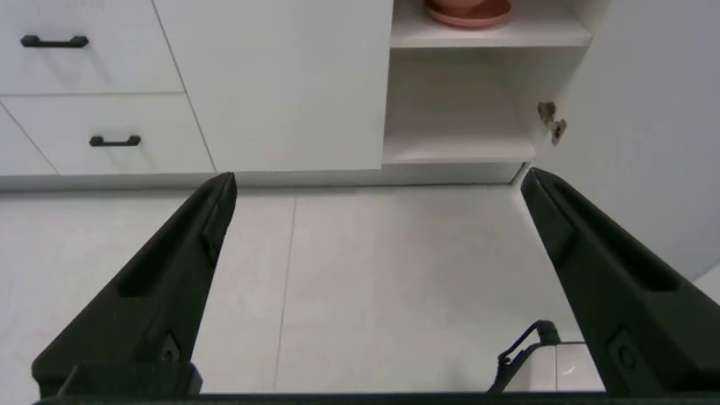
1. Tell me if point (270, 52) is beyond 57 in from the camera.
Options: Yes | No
No
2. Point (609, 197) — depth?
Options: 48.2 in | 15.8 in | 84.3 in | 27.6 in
27.6 in
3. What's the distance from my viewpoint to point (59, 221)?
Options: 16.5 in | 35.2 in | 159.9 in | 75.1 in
35.2 in
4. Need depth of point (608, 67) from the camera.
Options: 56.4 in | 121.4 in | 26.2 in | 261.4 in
26.2 in
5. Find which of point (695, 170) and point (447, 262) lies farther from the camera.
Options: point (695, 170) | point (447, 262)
point (447, 262)
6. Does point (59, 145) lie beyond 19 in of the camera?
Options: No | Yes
Yes
